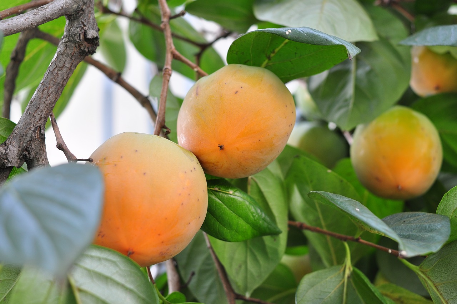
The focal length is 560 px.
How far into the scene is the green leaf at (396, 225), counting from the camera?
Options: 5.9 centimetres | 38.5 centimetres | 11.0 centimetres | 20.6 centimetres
38.5 centimetres

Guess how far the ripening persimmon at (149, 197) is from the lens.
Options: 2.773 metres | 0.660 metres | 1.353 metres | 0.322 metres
0.322 metres

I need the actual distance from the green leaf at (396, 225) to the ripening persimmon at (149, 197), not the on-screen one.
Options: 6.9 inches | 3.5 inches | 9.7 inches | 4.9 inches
6.9 inches

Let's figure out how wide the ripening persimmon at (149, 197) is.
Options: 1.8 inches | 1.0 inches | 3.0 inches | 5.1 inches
3.0 inches

